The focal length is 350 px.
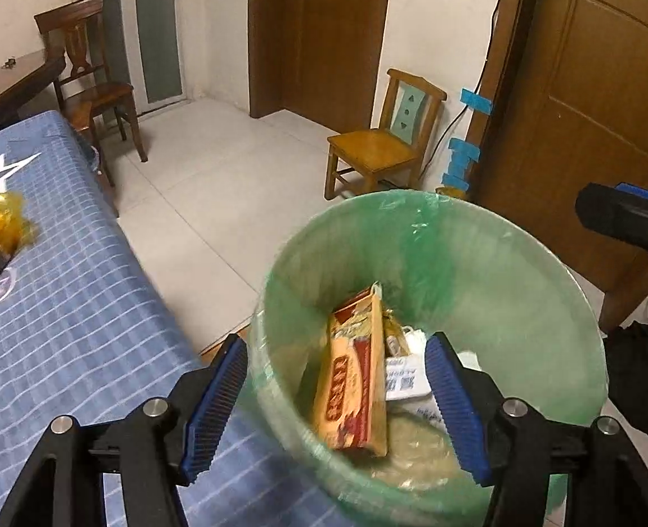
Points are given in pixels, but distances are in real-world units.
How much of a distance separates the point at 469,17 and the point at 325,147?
39.24 inches

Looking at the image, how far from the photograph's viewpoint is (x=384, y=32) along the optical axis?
1.04 metres

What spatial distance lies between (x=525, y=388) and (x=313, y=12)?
5.964ft

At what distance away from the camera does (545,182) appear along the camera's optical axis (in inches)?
43.65

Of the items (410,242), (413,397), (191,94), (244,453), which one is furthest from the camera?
(191,94)

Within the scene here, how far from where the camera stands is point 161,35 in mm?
1669

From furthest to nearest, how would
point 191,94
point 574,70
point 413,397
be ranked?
point 191,94
point 574,70
point 413,397

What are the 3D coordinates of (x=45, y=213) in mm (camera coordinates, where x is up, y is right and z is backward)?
(40, -244, -225)

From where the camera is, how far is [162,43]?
1.72m

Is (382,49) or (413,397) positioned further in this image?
(382,49)

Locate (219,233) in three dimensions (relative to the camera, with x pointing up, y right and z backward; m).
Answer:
(0.107, -0.387, -1.230)

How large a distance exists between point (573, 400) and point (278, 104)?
83.37 inches

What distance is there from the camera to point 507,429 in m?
0.07

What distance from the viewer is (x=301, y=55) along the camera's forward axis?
1.63 meters

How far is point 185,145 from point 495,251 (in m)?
1.78

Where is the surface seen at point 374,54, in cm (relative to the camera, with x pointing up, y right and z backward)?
(80.2, 18.7, -114.0)

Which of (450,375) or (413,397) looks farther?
(413,397)

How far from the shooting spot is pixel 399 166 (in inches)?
44.37

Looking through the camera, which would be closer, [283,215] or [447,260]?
[447,260]

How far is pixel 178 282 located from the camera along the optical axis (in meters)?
1.07

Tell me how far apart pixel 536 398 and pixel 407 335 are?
0.14m

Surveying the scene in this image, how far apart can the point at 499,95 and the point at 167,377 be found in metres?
1.19

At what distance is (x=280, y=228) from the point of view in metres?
1.26
